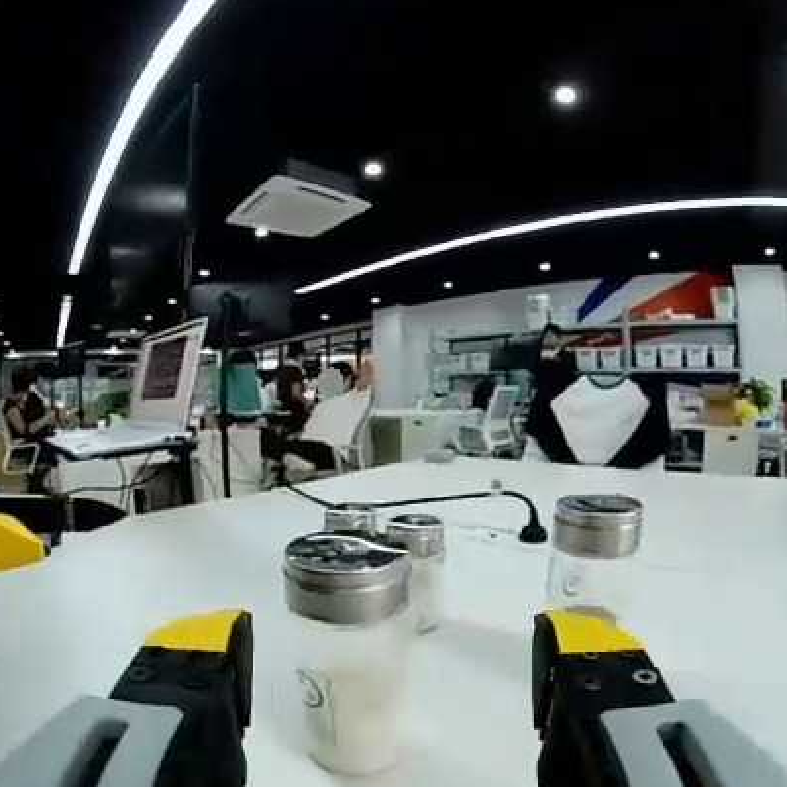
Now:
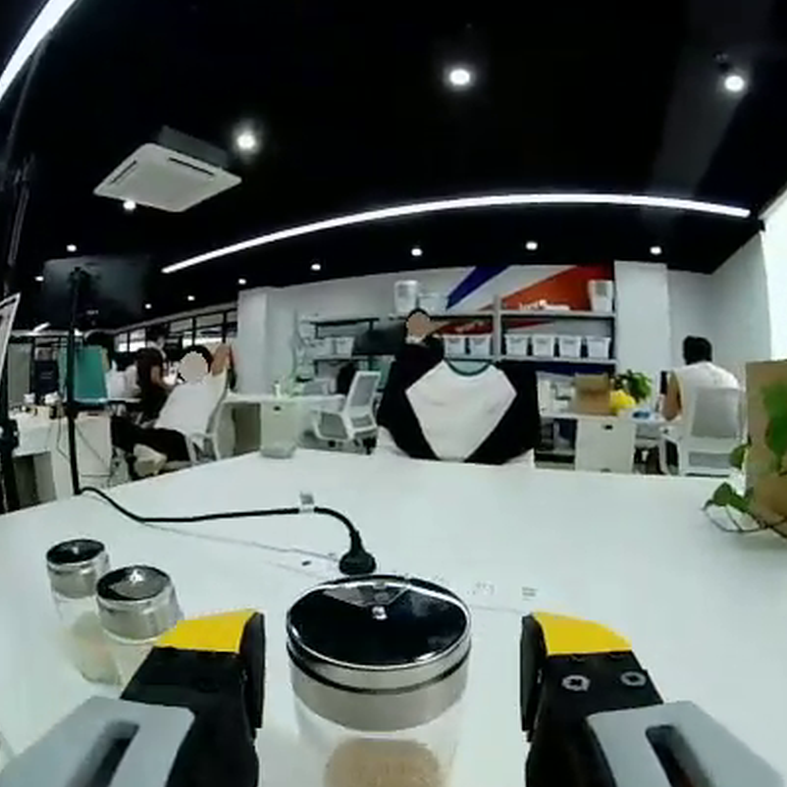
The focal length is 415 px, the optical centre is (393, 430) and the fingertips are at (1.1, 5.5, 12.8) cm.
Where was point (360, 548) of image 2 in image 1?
[536, 523]
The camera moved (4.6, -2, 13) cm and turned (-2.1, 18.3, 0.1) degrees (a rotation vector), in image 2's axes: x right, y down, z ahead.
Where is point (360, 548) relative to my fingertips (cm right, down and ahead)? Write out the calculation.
Same point in image 1: (536, 523)
Lens distortion: small
With the camera's turn undone = (536, 523) rotated by (2.1, -18.3, -0.1) degrees = (398, 502)
Disparity in y = 502 − 548 = -46 px
Pixels from centre = 502 − 430 = 72 px
Depth = (focal length × move down − pixels from centre × move ahead) ÷ disparity = (415 × (-2) − 72 × 13) ÷ (-46) = (-830 − 936) ÷ (-46) = -1766 ÷ (-46) = 38.4 cm
Right of the camera ≈ -3.2 cm
Down from the camera ≈ 11.3 cm
From the fingertips = (right, down, depth) − fingertips = (-3.2, 11.3, 38.4) − (1.1, 5.5, 12.8) = (-4.3, 5.8, 25.6) cm
If I closed now, would that point be between the fingertips? no
